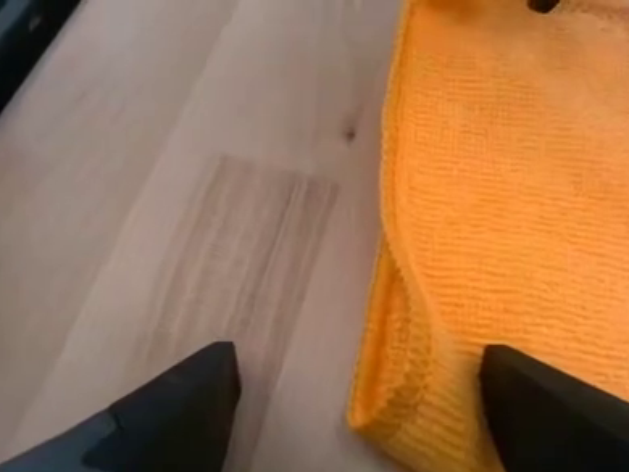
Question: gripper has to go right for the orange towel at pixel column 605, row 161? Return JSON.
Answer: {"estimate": true}

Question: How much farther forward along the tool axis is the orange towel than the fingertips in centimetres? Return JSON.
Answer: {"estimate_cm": 3.5}

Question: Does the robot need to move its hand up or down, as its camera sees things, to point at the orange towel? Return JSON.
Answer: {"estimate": "up"}

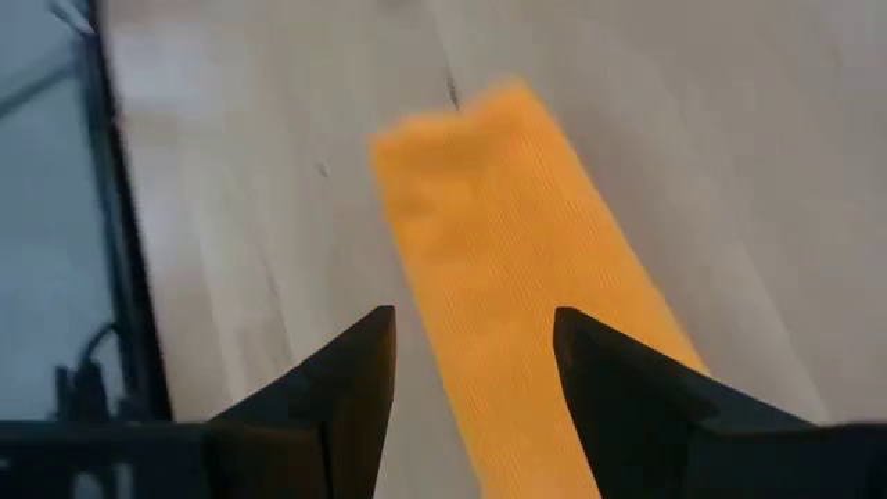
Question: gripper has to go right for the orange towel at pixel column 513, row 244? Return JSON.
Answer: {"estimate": true}

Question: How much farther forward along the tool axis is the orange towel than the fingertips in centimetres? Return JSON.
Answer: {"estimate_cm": 11.5}

